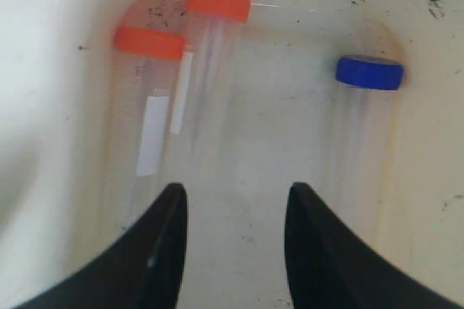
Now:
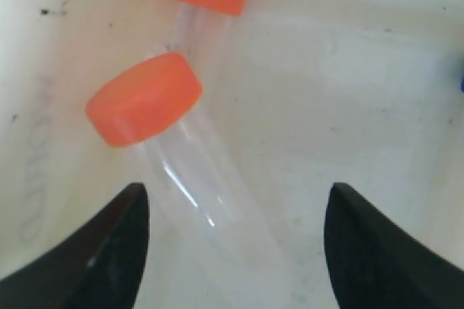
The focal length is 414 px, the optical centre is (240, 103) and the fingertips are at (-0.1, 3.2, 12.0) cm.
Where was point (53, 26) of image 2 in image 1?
[82, 57]
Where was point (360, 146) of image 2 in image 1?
[278, 124]
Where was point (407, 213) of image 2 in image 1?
[308, 166]
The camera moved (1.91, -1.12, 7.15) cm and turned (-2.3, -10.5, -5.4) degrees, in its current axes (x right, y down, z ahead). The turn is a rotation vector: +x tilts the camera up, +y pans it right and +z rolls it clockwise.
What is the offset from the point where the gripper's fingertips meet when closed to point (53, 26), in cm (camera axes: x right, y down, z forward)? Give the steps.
Match in image 1: (82, 57)
Lens distortion: small
Corrected for the turn = (82, 57) rotated by (2.3, 10.5, 5.4) degrees = (169, 32)
Parallax in x = 169 - 53 = 116 px
Pixels from centre = 169 - 240 = -71 px
Depth = (focal length · move right - pixels from centre · move ahead) / parallax = (414 · 1.91 - (-71) · 7.15) / 116 = (790.74 - (-507.65)) / 116 = 1298.39 / 116 = 11.2 cm
Right of the camera = (x - centre x) · depth / focal length = (53 - 240) · 11.2 / 414 = -5.1 cm
Down from the camera = (y - centre y) · depth / focal length = (26 - 103) · 11.2 / 414 = -2.1 cm
From the fingertips = (right, down, depth) - fingertips = (-5.1, -2.1, 11.2) - (-0.1, 3.2, 12.0) = (-5.0, -5.3, -0.8) cm
Between the fingers? no
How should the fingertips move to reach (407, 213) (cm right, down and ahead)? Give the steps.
Match in image 1: (308, 166)
Lens distortion: small
Corrected for the turn = (308, 166) rotated by (2.3, 10.5, 5.4) degrees = (383, 162)
Parallax in y = 162 - 213 = -51 px
Pixels from centre = 162 - 103 = 59 px
Depth = (focal length · move down - pixels from centre · move ahead) / parallax = (414 · (-1.12) - 59 · 7.15) / (-51) = (-463.68 - 421.85) / (-51) = -885.53 / (-51) = 17.4 cm
Right of the camera = (x - centre x) · depth / focal length = (407 - 240) · 17.4 / 414 = 7.0 cm
Down from the camera = (y - centre y) · depth / focal length = (213 - 103) · 17.4 / 414 = 4.6 cm
From the fingertips = (right, down, depth) - fingertips = (7.0, 4.6, 17.4) - (-0.1, 3.2, 12.0) = (7.1, 1.4, 5.4) cm
Between the fingers? no
